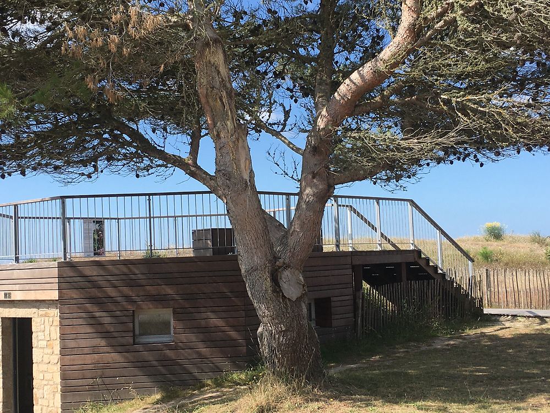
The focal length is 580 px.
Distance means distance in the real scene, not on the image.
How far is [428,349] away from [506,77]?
6.77 m

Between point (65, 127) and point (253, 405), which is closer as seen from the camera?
point (253, 405)

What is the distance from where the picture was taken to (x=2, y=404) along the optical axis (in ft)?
42.5

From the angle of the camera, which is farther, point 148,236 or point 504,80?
point 148,236

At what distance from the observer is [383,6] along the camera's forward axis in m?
9.82

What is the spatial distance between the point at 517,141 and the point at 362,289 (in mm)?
6275

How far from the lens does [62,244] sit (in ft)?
37.6

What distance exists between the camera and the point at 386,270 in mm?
17000

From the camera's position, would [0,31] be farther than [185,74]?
No

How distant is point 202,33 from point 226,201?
272cm

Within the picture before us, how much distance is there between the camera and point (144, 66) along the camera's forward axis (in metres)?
9.23

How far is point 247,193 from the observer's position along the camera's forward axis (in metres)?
9.45

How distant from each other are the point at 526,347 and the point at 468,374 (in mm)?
3353

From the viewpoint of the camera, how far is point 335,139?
31.1ft

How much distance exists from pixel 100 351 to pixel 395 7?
850cm

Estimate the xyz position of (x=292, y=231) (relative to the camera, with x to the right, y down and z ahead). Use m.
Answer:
(0.29, 0.41, 9.77)

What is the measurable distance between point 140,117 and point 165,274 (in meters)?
3.14

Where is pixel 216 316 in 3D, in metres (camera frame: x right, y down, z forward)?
(-1.17, 2.20, 11.55)

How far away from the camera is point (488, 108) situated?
28.7 ft

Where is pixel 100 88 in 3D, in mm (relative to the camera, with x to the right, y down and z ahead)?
(-2918, -1962, 9680)

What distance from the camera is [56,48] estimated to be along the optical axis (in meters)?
9.13
